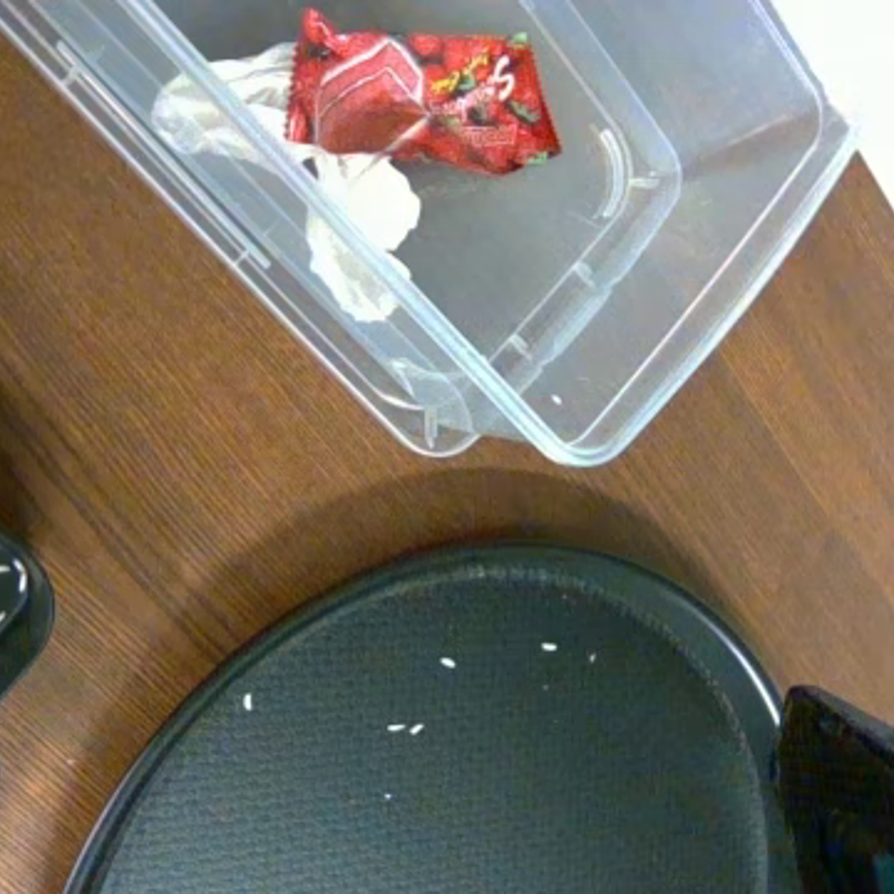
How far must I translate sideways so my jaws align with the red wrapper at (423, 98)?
1.2 cm right
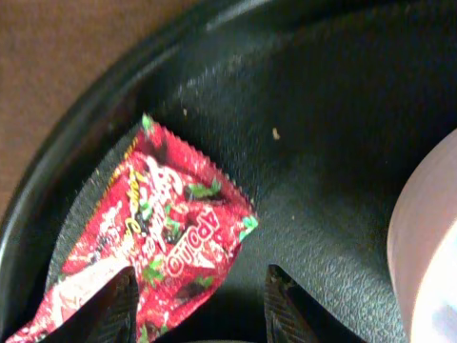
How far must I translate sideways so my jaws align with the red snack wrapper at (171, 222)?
1.1 cm left
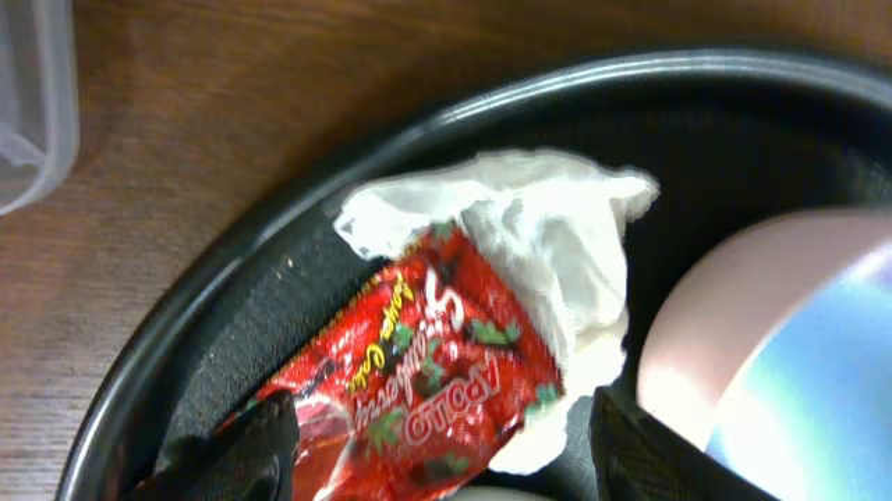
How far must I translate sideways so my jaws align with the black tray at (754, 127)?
9.2 cm right
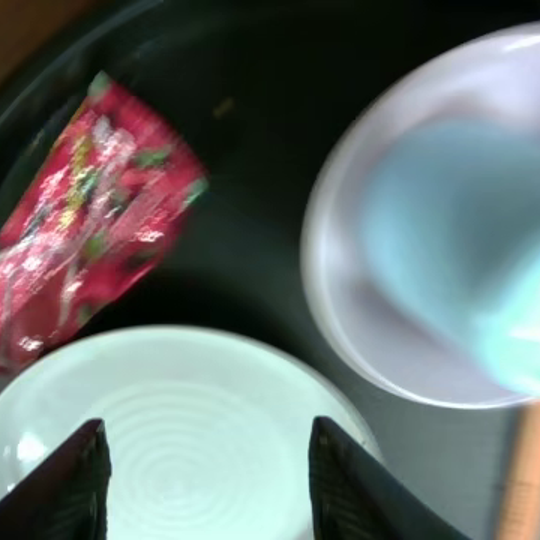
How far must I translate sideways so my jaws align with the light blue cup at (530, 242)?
7.1 cm right
